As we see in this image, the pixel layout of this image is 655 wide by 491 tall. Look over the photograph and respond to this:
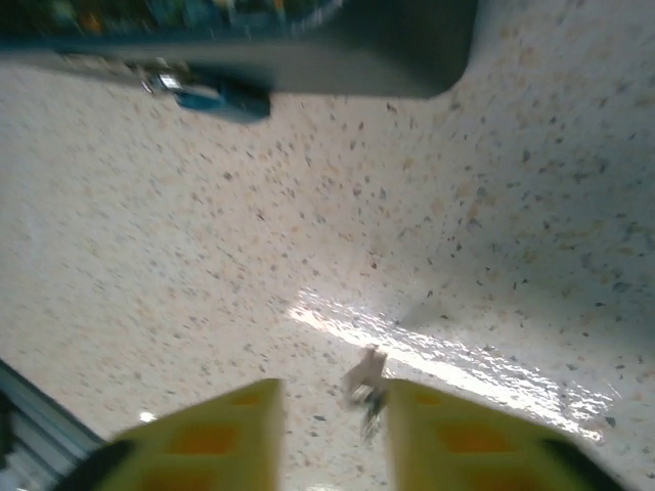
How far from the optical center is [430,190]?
132 mm

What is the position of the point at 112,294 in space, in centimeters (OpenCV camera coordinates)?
(-12.7, 2.6, 23.3)

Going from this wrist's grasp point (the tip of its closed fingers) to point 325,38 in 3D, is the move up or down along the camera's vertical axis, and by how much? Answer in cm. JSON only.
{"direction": "up", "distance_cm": 7.0}

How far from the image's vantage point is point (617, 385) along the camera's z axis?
0.371 feet

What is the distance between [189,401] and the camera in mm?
211

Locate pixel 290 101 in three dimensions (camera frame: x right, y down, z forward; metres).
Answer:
(-0.015, -0.057, 0.153)

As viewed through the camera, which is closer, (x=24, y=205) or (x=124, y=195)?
(x=124, y=195)

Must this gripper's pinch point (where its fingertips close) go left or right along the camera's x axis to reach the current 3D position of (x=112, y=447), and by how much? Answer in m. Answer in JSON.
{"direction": "left", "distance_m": 0.036}

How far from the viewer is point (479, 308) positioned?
0.129 meters

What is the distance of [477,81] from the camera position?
4.71 inches

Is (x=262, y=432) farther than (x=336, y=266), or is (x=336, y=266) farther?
(x=336, y=266)

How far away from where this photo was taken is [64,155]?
0.776 ft

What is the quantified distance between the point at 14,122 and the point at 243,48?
270 millimetres

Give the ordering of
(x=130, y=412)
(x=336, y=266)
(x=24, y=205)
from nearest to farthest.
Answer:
(x=336, y=266), (x=130, y=412), (x=24, y=205)

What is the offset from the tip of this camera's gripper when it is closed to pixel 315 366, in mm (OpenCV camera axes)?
(-7, 14, 73)

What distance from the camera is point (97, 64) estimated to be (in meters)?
0.110

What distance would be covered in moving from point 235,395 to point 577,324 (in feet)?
0.322

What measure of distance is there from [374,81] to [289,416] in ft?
0.466

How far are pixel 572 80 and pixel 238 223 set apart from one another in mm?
130

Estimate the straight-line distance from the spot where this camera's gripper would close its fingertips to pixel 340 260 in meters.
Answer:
0.067

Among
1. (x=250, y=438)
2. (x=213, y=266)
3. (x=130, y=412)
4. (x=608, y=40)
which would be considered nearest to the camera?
(x=250, y=438)

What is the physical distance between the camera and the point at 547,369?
0.400 ft

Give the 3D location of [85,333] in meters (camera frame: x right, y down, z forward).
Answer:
(-0.157, 0.054, 0.255)

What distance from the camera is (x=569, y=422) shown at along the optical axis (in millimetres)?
121

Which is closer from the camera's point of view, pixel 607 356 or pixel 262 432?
pixel 262 432

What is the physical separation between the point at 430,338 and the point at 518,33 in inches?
3.85

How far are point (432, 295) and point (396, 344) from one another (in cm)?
2.4
